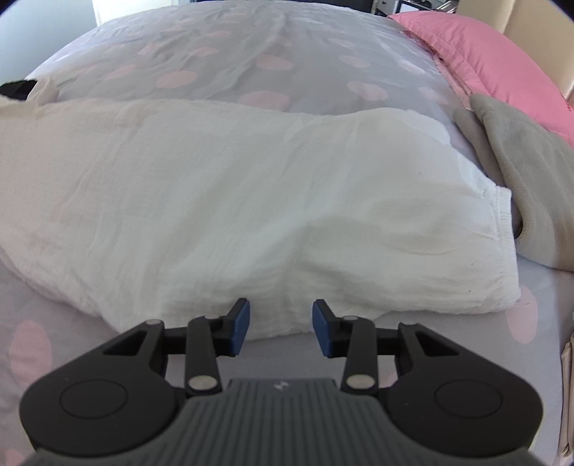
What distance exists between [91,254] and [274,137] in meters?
0.205

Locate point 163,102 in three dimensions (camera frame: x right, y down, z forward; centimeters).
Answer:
(-15.0, -17.9, 28.9)

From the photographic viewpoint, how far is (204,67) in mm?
404

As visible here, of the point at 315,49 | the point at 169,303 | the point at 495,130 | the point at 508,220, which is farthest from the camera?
the point at 315,49

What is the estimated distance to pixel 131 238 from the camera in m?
0.201

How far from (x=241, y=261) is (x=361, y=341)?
11.4 centimetres

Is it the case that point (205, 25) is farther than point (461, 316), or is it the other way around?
point (205, 25)

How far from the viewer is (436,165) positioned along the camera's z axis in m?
0.240

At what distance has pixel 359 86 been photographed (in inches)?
15.74

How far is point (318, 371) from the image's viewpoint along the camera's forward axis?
176 millimetres

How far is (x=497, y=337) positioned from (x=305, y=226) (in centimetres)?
22.4

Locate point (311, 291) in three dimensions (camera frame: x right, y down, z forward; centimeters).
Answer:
(2.0, 3.4, 18.1)

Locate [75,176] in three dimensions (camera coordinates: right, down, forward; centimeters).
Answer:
(-23.4, -7.4, 23.6)

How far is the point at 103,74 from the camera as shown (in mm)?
413

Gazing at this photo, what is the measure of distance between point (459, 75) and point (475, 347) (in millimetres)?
652

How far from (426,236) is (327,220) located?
0.090 meters

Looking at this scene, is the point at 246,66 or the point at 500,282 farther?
the point at 246,66

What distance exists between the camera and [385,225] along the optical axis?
0.689ft

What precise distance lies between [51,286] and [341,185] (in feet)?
0.893

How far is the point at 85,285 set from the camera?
0.534ft

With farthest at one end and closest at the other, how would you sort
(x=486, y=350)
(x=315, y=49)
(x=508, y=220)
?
(x=315, y=49) → (x=508, y=220) → (x=486, y=350)

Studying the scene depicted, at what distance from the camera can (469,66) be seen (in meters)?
0.455

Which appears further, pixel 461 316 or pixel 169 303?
pixel 461 316
